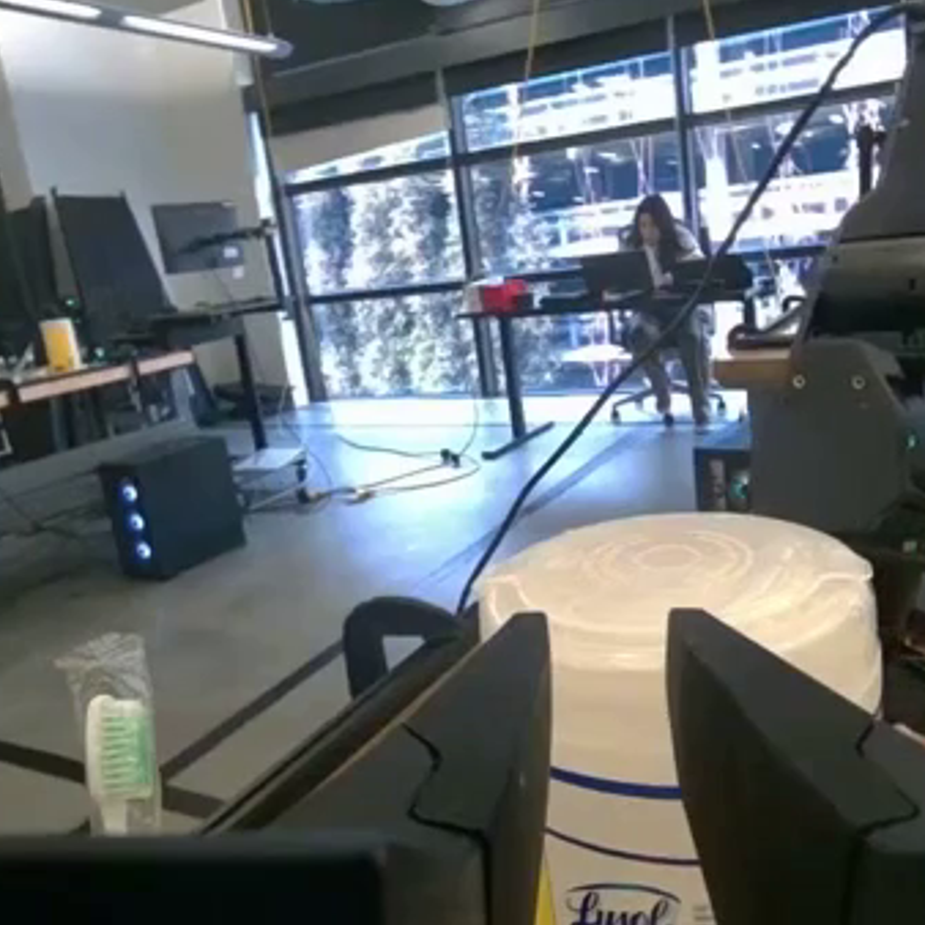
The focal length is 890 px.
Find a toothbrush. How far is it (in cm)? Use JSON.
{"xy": [119, 721], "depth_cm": 25.8}
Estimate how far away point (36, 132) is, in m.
4.60
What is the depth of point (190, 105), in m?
5.32
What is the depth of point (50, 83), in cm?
464.3
